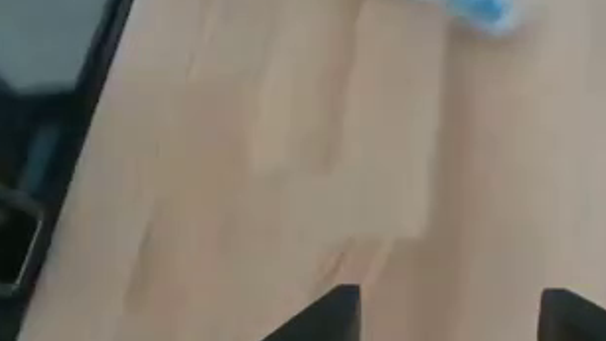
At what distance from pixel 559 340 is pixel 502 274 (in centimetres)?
14.6

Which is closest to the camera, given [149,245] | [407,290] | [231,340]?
[407,290]

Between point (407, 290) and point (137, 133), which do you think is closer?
point (407, 290)

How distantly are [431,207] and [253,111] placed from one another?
10.7 centimetres

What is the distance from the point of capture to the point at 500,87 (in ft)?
0.872

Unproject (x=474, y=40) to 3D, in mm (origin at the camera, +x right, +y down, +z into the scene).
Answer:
(77, -58, 282)

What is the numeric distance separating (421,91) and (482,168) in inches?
1.95

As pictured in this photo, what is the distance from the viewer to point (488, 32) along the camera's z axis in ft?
0.922

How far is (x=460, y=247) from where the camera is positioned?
24.2 centimetres

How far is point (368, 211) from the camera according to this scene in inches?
10.50

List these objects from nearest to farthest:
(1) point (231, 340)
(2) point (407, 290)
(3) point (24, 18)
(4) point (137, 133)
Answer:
1. (2) point (407, 290)
2. (1) point (231, 340)
3. (4) point (137, 133)
4. (3) point (24, 18)

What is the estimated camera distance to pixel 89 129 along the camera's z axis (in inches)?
14.23

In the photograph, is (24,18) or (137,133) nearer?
(137,133)

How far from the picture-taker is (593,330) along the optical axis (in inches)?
3.17

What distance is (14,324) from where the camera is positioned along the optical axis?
1.043ft

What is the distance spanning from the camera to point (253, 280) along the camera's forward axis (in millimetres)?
275

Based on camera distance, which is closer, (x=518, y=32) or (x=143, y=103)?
(x=518, y=32)

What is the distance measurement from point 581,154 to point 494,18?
73 millimetres

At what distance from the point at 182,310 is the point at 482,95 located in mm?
158

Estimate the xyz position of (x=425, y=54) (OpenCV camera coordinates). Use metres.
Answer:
(0.056, -0.053, 0.291)

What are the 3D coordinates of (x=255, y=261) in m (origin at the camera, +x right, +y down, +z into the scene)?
(-0.019, 0.039, 0.279)

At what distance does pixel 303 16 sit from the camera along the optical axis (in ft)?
1.097
